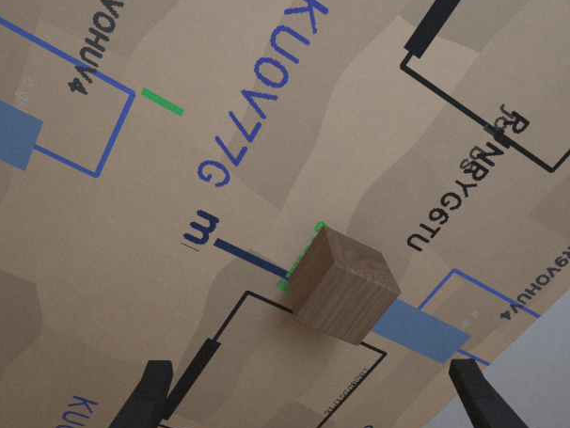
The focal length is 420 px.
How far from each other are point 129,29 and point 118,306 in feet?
0.49

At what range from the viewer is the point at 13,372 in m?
0.26

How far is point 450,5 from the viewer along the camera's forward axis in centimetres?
18.4

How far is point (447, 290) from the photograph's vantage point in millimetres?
254

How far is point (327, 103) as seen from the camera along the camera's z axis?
0.20 meters

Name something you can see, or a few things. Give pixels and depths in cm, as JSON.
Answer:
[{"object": "cube", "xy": [341, 287], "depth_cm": 20.0}]

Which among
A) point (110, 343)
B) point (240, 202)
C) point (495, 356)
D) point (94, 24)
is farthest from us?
point (495, 356)

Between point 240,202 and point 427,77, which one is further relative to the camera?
point 240,202

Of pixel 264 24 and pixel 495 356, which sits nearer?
pixel 264 24

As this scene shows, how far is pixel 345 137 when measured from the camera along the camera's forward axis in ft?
0.68

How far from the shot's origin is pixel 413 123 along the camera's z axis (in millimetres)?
207

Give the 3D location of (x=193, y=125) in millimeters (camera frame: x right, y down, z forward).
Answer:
(-43, -42, 200)

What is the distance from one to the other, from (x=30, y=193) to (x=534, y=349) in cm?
31.9

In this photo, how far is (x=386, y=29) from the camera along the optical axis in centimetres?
18.7

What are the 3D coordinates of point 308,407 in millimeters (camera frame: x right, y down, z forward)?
(16, 133, 291)

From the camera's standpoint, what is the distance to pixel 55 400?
27.3 centimetres

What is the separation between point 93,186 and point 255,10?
11.4cm

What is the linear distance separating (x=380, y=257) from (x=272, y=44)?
4.80 inches
